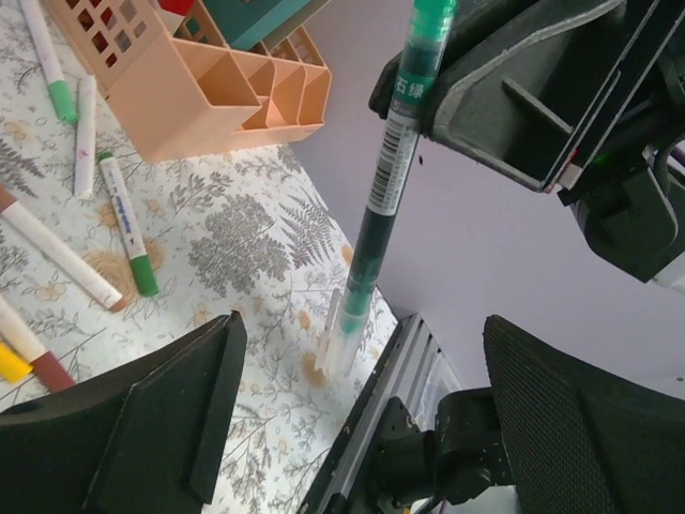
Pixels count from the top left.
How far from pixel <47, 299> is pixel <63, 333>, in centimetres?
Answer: 2.4 centimetres.
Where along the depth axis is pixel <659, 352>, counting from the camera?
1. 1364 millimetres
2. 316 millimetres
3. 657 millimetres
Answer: 3
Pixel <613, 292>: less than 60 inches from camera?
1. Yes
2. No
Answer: 1
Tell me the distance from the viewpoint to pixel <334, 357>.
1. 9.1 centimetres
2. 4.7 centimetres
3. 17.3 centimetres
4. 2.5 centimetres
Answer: 3
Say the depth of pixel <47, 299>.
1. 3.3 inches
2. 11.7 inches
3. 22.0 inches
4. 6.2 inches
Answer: 2
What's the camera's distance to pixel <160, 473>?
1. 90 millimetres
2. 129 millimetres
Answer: 1
